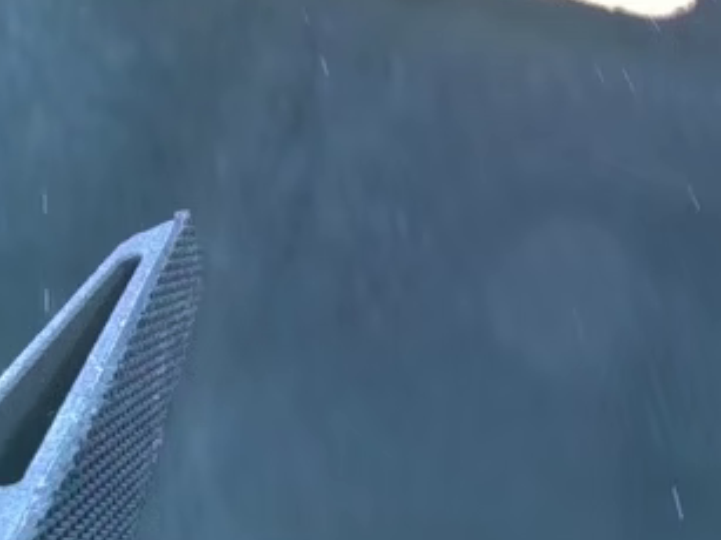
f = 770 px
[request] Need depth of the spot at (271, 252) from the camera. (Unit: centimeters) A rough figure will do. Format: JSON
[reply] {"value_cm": 39}
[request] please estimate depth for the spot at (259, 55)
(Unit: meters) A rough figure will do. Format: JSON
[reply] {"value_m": 0.41}
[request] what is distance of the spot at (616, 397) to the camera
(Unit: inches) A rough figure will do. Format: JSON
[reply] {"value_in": 15}
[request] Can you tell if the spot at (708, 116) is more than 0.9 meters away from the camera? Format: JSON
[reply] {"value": false}
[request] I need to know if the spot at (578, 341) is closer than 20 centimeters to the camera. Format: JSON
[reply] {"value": false}
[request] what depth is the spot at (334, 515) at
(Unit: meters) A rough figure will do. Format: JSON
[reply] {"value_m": 0.37}
